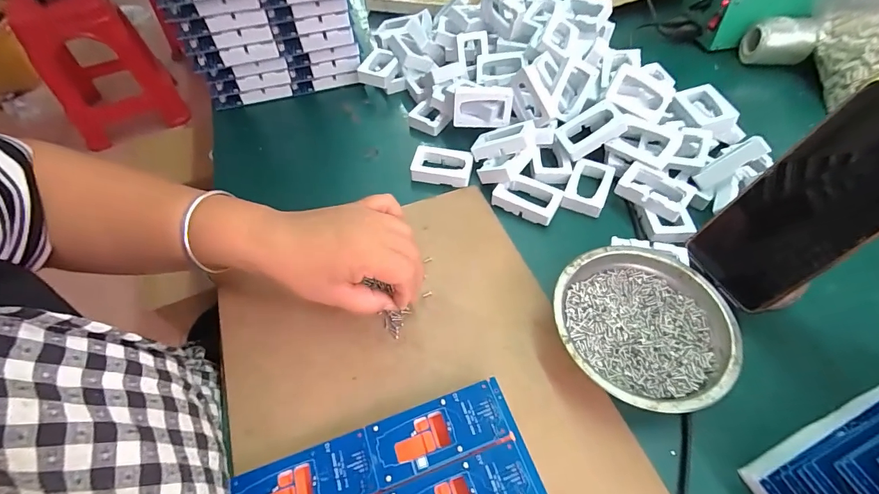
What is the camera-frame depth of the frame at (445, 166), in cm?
42.4
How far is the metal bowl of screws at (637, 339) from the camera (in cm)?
30.3
